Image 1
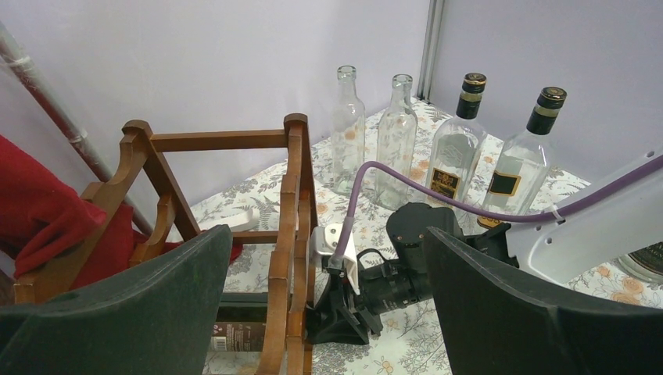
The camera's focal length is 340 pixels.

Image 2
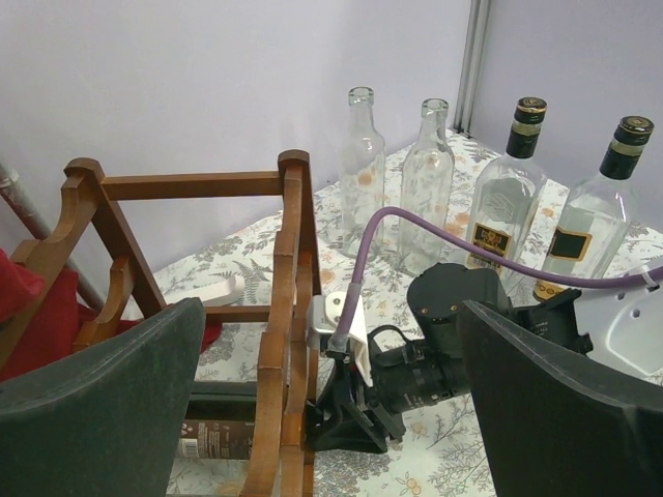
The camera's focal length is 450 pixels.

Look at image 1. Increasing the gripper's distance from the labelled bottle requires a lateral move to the left.
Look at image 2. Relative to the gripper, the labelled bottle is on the right.
